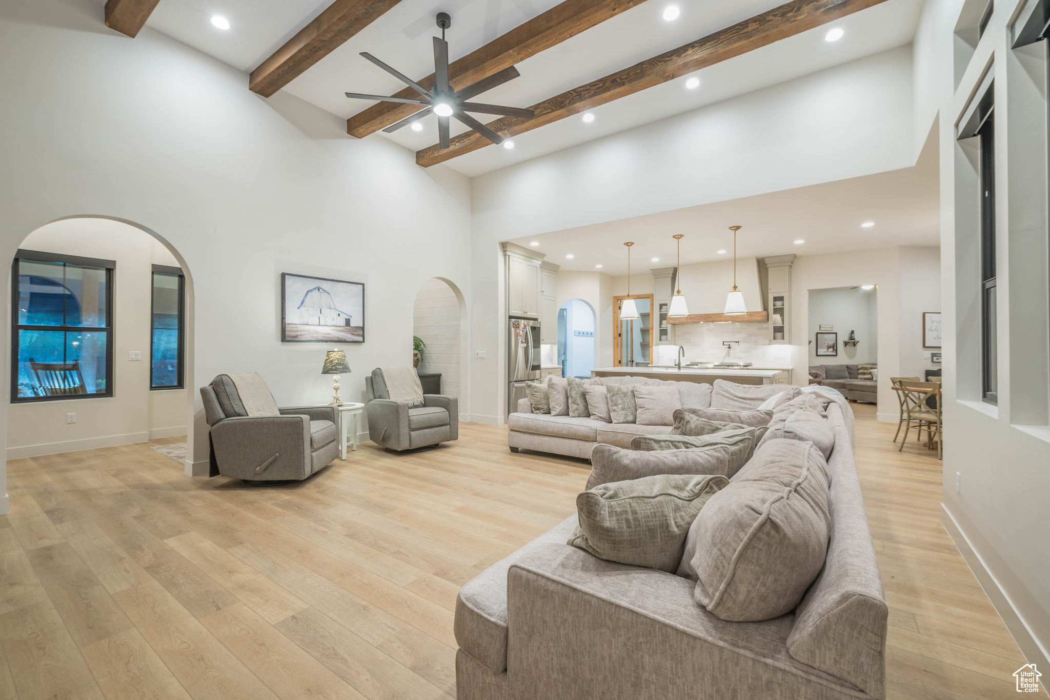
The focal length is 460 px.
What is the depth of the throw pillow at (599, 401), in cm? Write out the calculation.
Edge pixels: (595, 385), (599, 420)
Physical span ≈ 37.9 cm
Span in pixels = sqrt((599 - 595)^2 + (420 - 385)^2) = 35 px
Distance from the camera = focal length * physical span / span in pixels = 460 * 37.9 / 35 = 498.1 cm
